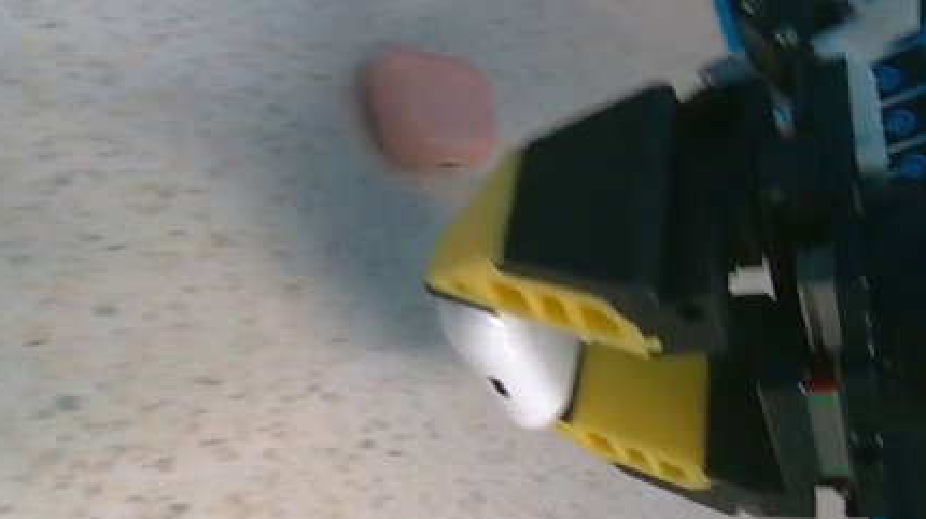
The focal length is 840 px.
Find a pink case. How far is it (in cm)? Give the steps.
Pixel: (429, 110)
Opposite edges: (418, 49), (436, 172)
Size in pixels = √((436 − 418)² + (172 − 49)²) = 124 px
True size ≈ 4.6 cm
Depth = focal length × true size ÷ size in pixels = 840 × 4.6 ÷ 124 = 31.2 cm
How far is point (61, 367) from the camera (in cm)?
20.1
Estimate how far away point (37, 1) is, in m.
0.222
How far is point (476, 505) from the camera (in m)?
0.298
